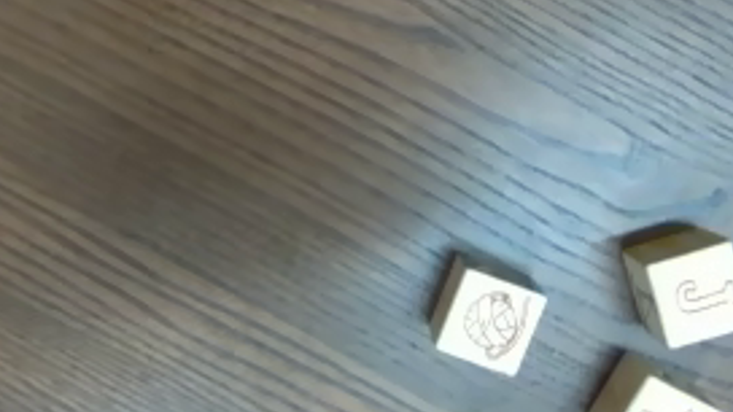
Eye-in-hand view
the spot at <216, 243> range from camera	0.325 meters
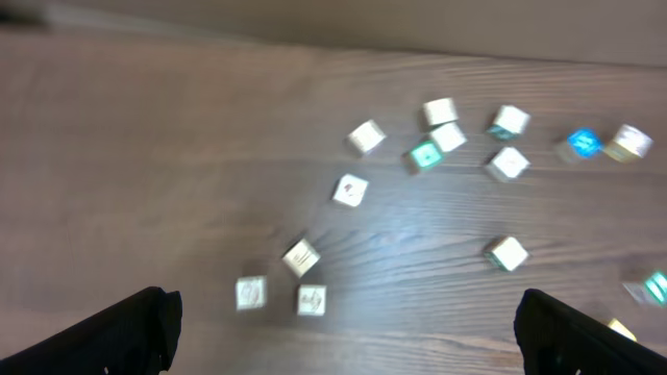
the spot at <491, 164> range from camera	0.423 meters
